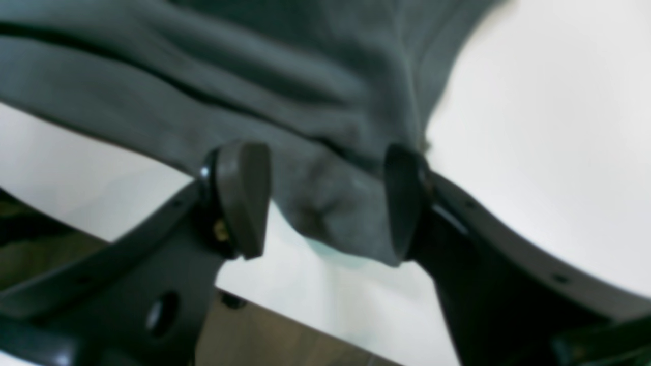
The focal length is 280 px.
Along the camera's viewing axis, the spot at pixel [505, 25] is 17.2cm out.
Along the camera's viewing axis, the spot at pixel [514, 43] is 17.2cm out.
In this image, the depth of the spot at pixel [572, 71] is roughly 16.9cm.
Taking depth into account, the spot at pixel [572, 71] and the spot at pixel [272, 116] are 18.6cm apart.
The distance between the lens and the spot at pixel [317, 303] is 19.1cm.
